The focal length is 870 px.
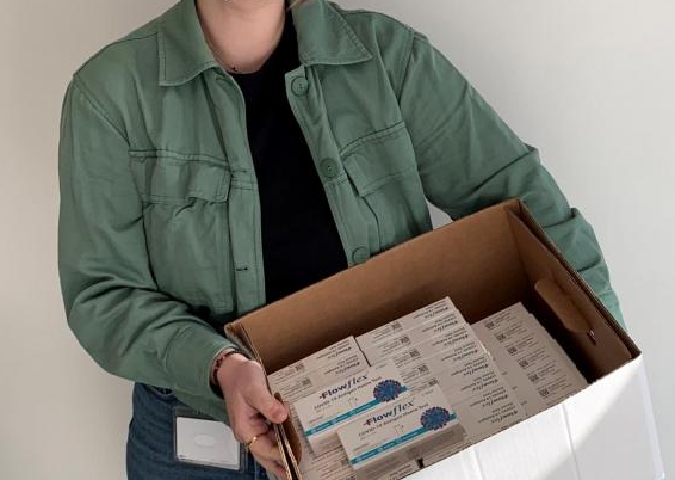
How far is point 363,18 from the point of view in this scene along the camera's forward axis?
3.98 feet

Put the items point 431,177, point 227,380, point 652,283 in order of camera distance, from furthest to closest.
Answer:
point 652,283 → point 431,177 → point 227,380

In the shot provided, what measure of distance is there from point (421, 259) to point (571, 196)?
1.44ft

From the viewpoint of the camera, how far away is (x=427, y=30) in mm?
1408

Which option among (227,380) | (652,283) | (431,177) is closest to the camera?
(227,380)

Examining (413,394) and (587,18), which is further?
(587,18)

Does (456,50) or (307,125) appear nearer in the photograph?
(307,125)

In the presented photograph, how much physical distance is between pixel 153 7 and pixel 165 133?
0.35 m

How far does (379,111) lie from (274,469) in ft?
1.62

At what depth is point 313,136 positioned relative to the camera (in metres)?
1.17

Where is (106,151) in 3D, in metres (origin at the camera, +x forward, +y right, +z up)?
(1.15, -0.31, 0.12)

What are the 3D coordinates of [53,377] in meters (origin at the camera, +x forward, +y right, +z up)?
(1.67, -0.55, -0.27)

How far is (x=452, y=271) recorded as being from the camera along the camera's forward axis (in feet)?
3.94

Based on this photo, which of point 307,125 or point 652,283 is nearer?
point 307,125

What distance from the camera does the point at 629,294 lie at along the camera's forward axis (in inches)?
60.7

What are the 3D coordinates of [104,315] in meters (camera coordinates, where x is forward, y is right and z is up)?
(1.16, -0.31, -0.10)

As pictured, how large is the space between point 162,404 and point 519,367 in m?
0.52

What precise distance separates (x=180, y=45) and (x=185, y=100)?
7 centimetres

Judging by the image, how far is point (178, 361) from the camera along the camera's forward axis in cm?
109

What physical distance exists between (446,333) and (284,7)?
1.65ft

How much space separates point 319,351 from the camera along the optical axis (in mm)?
1132

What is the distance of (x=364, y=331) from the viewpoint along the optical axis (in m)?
1.20

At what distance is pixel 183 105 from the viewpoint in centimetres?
117
